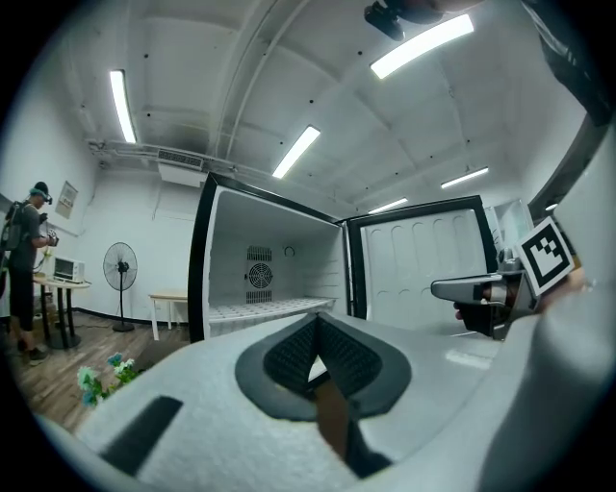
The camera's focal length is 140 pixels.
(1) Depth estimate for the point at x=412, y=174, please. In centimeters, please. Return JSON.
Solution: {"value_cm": 342.4}
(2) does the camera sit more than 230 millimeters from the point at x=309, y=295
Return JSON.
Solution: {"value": true}
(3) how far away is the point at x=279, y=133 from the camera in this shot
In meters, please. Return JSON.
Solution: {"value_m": 2.382}
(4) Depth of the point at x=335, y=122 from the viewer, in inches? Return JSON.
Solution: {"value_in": 87.6}
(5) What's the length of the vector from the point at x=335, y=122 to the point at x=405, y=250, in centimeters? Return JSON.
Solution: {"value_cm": 295.9}
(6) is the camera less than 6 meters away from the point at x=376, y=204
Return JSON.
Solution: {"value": true}
